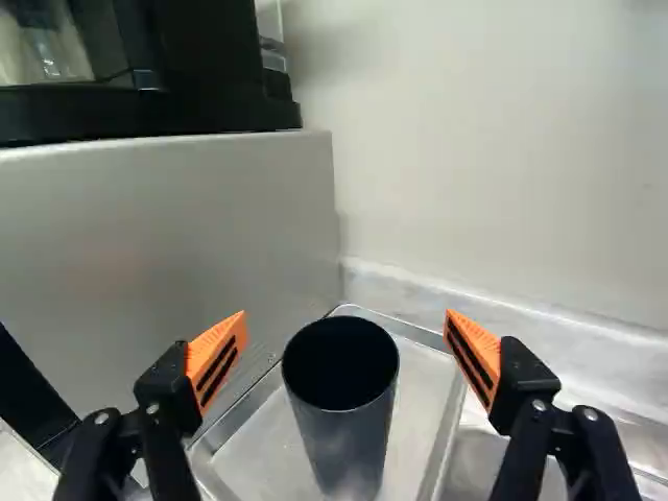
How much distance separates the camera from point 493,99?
11.55 inches

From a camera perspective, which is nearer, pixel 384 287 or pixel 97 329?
pixel 97 329

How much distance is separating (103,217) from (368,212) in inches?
13.85

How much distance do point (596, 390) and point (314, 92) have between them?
0.60 metres

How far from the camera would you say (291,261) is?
1.087 feet

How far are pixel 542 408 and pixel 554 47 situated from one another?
0.35 metres

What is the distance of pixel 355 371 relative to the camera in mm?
240

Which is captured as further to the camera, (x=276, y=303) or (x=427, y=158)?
(x=427, y=158)

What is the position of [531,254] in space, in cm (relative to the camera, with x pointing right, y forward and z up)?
(25.5, 33.6, 1.0)

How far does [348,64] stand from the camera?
363 millimetres

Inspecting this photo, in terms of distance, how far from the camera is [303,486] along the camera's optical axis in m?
0.25

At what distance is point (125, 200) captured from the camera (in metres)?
0.17

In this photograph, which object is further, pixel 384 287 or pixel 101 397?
pixel 384 287

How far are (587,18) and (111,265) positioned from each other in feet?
1.54

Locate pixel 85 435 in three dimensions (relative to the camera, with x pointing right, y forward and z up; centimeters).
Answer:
(-10.0, 9.3, -6.7)

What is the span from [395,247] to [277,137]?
10.39 inches

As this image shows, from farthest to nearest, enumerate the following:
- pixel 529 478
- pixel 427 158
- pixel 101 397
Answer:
pixel 427 158 → pixel 101 397 → pixel 529 478

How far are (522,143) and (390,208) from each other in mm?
190

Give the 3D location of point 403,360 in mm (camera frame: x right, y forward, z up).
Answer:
(93, 388, -154)

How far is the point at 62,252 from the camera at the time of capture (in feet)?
0.50

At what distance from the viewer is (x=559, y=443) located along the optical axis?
100 mm

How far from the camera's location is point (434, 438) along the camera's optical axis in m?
0.28

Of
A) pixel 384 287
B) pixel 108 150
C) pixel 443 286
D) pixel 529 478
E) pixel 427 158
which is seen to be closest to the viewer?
pixel 529 478
